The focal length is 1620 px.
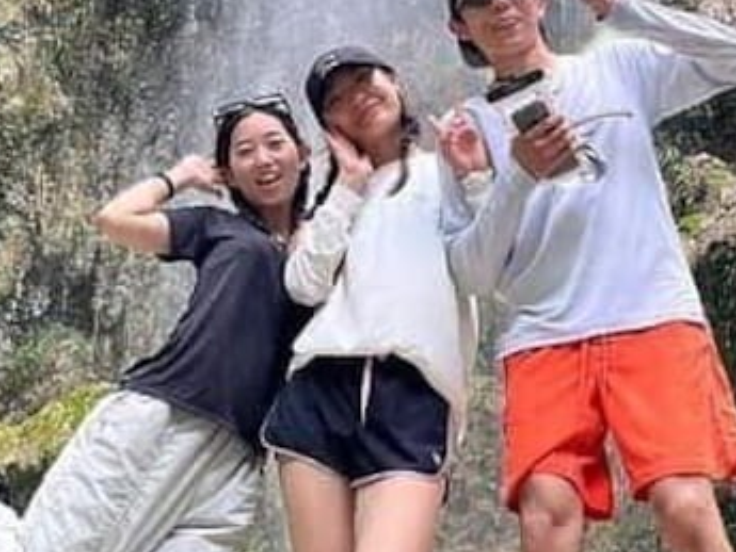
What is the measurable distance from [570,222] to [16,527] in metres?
1.40

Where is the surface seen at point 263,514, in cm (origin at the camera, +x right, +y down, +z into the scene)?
(-44, 103, 714)

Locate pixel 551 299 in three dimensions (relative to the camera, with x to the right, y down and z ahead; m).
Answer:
(0.41, 0.05, 3.56)

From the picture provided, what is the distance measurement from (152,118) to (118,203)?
493 cm

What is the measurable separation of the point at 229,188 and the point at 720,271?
3.02 meters

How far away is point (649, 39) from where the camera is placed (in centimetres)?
374

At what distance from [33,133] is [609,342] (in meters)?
5.61

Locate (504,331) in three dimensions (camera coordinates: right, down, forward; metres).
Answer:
(0.32, 0.13, 3.73)

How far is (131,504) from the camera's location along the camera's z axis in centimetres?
355

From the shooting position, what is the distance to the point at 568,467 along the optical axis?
11.4ft

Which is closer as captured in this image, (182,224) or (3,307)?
(182,224)

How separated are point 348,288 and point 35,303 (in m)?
5.05

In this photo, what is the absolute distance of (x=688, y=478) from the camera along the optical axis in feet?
11.1

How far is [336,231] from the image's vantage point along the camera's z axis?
11.6ft

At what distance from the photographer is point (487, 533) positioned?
676 cm

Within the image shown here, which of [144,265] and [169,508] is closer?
[169,508]

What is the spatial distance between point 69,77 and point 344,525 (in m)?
5.74

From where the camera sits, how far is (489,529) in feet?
22.2

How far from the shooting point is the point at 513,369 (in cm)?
359

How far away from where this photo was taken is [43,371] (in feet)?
26.5
